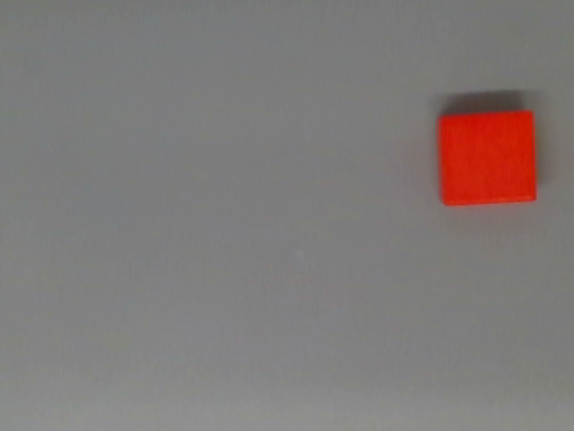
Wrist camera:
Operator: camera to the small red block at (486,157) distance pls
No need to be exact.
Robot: around 45 centimeters
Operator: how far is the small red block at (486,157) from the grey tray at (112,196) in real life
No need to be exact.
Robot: around 19 centimeters
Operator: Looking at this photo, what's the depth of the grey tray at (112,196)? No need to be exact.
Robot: around 49 centimeters
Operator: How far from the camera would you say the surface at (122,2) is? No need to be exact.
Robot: around 48 centimeters
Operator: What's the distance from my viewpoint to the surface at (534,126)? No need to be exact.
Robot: around 47 centimeters
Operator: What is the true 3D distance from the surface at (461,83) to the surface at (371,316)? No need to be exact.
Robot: around 13 centimeters
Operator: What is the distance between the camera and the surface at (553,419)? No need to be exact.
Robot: around 48 centimeters
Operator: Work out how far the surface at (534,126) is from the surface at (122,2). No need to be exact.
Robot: around 22 centimeters
